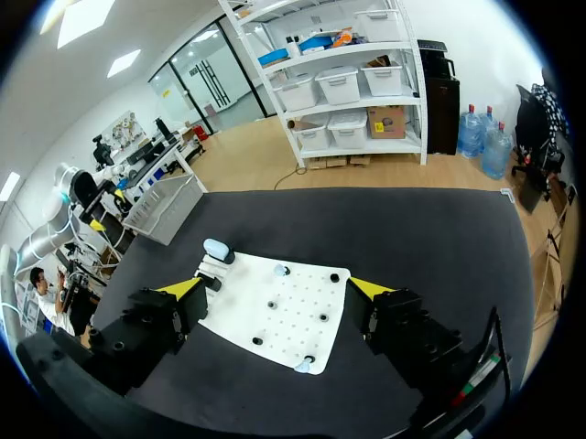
**Question:** Tell me the distance from the viewpoint to the white board @ (293, 334). No need to be exact. Don't use digits.
**Answer:** Twenty-three centimetres

**Question:** Please compare the earbuds @ (281, 271) and the spot at (271, 320) and say which is nearer to the camera.
**Answer:** The spot at (271, 320)

**Question:** Is it the spot at (274, 258) or the spot at (347, 69) that's closer to the camera?
**Answer:** The spot at (274, 258)

**Question:** From where this photo was taken, how far away is the earbud case @ (217, 248)? No need to be exact. Don't use digits.
**Answer:** Thirty-two centimetres

**Question:** hey which is further back, the spot at (335, 173) or the spot at (339, 283)
**Answer:** The spot at (335, 173)

**Question:** Measure the earbud case @ (217, 248) to the white board @ (293, 334), straight line. No need to be exact. Don't use digits.
**Answer:** Nineteen centimetres

**Question:** Of the spot at (291, 57) and the spot at (424, 164), which has the smaller depth?
**Answer:** The spot at (291, 57)

